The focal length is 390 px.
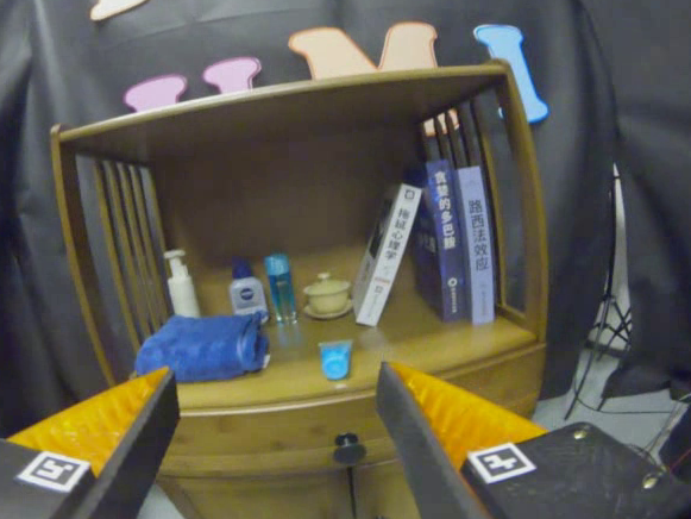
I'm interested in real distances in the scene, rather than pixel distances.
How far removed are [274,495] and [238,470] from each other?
3.50 inches

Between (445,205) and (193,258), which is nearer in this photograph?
(445,205)

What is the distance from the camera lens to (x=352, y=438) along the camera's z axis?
43.0 cm

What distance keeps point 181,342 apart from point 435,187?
0.426m

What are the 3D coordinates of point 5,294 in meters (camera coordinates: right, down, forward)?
(-0.673, 0.105, 0.563)

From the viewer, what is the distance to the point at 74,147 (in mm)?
365

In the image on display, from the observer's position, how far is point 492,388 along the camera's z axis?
456 millimetres

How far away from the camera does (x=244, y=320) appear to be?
1.773ft

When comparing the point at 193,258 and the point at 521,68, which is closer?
the point at 193,258

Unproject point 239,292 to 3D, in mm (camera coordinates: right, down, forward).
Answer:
(-186, 69, 673)

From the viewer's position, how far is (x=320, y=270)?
2.492 ft

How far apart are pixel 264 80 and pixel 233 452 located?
772 mm

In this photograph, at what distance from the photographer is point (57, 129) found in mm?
325

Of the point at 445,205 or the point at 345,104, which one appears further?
the point at 445,205

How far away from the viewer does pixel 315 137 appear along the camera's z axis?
2.303 ft

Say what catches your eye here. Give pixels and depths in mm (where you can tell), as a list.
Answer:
- drawer knob (349,448): 422 mm
- wooden cabinet (300,280)

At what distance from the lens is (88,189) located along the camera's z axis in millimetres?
636

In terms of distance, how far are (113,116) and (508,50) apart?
38.86 inches
